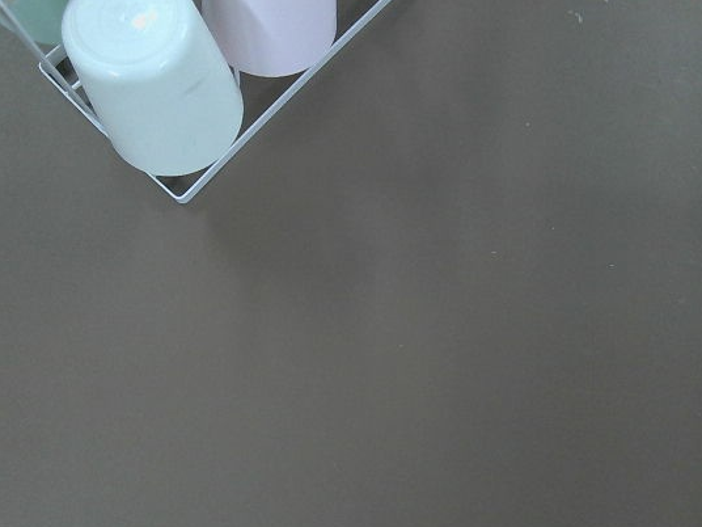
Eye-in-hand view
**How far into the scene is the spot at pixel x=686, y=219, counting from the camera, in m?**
0.437 m

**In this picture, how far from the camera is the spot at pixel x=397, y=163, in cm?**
42.3 cm

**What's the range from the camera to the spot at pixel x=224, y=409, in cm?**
39.1 cm

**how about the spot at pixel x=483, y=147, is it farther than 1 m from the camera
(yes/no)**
no

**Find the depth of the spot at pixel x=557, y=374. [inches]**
16.3 in

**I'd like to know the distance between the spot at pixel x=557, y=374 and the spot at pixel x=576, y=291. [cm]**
5.8 cm

